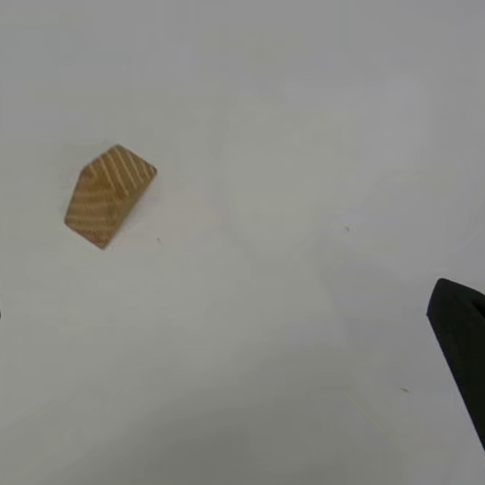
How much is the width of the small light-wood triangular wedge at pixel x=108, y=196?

about 2.9 cm

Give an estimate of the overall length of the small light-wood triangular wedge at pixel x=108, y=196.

about 4.8 cm

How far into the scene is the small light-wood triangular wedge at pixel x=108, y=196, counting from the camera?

about 26.1 cm

